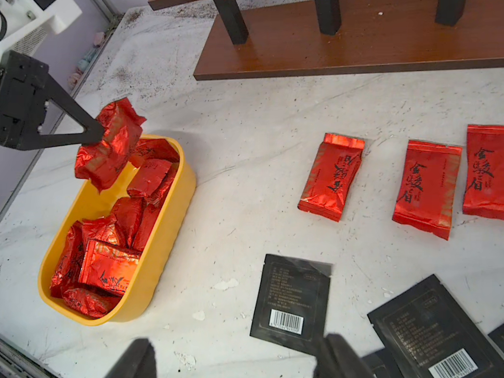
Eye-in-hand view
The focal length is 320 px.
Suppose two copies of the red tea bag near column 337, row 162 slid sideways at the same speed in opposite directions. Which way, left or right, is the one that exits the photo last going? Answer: Left
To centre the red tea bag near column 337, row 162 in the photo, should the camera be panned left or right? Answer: Right
